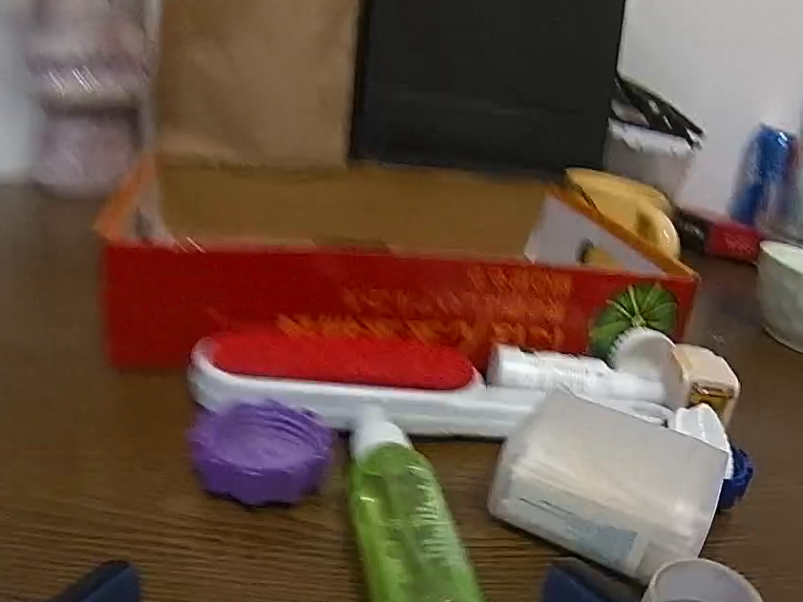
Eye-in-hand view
**Question:** Compared with the spot now at the image centre, does the vase slip out of the picture later or earlier when the camera turns right?
**Answer:** earlier

**Question:** If the vase were knocked straight sideways toward the farther of the photo's left and right edges, which edge would it head for, left or right?
**Answer:** right

**Question:** Would the vase need a longer hook than the purple toothed cap at (254, 451) to pull it in to the camera?
**Answer:** yes

**Question:** Nudge the green bottle at (424, 593) a little leftward in the picture: are the purple toothed cap at (254, 451) and the green bottle at (424, 593) then further apart or closer together?
**Answer:** closer together

**Question:** To get the purple toothed cap at (254, 451) more centred, should the arm rotate the camera a bit right?
**Answer:** no

**Question:** If the vase gets picked up only if it is not farther from the camera than the green bottle at (424, 593), does the vase get picked up?
**Answer:** no

